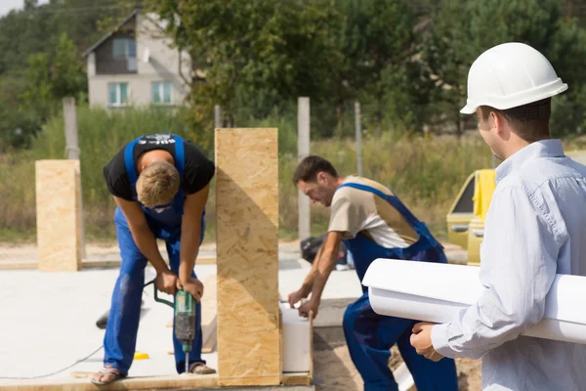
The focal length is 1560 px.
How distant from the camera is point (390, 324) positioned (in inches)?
388

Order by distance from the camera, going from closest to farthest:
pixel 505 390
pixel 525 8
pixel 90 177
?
pixel 505 390 < pixel 90 177 < pixel 525 8

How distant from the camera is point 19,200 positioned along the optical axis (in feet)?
101

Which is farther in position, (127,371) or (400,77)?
(400,77)

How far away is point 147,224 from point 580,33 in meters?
43.3

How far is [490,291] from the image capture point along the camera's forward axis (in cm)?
471

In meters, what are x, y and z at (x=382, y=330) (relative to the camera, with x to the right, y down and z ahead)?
(0.57, 0.86, 9.91)

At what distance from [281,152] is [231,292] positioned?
17.8 metres

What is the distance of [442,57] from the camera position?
6306 centimetres

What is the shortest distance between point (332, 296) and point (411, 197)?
13.2m

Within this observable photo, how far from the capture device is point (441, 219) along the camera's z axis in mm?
30445

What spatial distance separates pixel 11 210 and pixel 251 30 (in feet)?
58.2

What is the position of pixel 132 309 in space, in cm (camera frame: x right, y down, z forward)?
(-112, 79, 1087)

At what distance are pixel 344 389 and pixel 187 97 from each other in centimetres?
3230

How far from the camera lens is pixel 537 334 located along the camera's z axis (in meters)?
4.72

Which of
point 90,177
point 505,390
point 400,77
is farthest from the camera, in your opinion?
point 400,77

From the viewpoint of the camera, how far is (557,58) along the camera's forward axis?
5146 centimetres

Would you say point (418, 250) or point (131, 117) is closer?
point (418, 250)

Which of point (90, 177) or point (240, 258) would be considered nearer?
point (240, 258)

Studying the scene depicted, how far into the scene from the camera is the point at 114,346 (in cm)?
1074

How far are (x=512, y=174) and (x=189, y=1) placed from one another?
1550 inches

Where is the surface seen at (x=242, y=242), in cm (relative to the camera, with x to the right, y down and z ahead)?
(-34, 32, 1062)

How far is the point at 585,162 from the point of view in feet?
46.8
